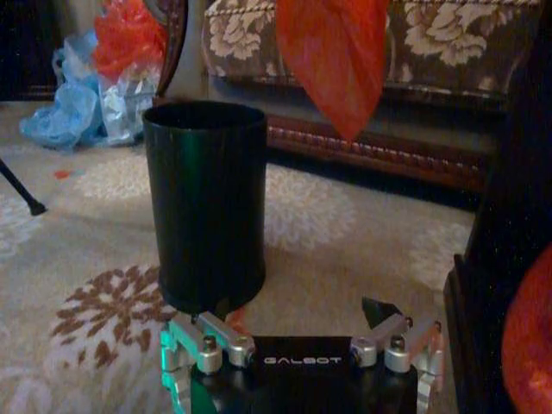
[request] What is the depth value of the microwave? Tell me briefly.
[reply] I can't tell, because I don't see any microwave.
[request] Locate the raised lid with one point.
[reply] I can't spot any raised lid.
